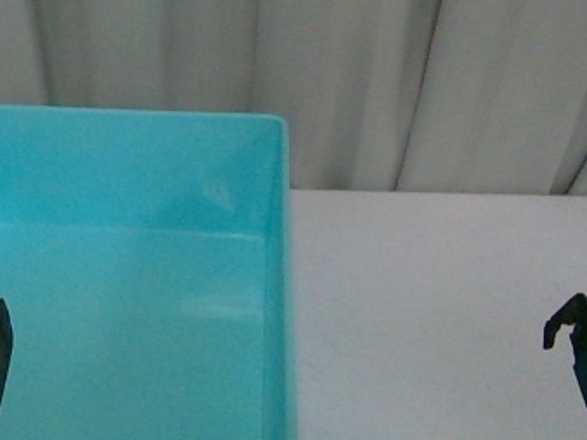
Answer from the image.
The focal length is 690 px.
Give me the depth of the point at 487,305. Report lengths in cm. Approximately 49.9 centimeters.
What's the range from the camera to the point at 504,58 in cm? Approximately 51.7 centimeters.
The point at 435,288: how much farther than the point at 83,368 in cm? Approximately 9.3 centimeters.
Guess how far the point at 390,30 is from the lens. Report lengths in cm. Approximately 50.5 centimeters.
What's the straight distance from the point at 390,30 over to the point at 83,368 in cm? Approximately 31.4 centimeters.
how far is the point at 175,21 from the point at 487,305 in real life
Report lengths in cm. Approximately 29.6 centimeters.
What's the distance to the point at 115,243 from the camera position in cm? Approximately 50.9 centimeters.
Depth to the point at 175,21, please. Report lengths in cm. Approximately 48.5 centimeters.
